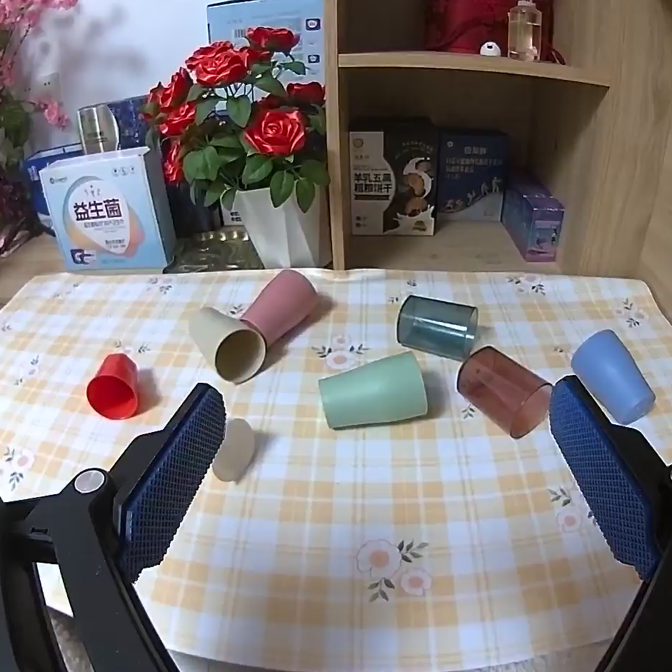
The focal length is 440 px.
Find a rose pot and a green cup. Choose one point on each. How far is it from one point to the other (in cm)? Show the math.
Rose pot: at (288, 237), depth ≈ 69.3 cm
Green cup: at (380, 391), depth ≈ 43.1 cm
Difference in the image plane ≈ 22.9 cm
Depth difference = 69.3 - 43.1 = 26.2 cm
Straight-line distance = √(difference in the image plane² + depth difference²) = √(22.9² + 26.2²) = 34.8 cm
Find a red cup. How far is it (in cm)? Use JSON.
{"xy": [113, 395], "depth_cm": 45.3}
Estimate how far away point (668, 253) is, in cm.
61.9
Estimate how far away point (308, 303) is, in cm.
59.6
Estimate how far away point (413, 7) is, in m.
0.787
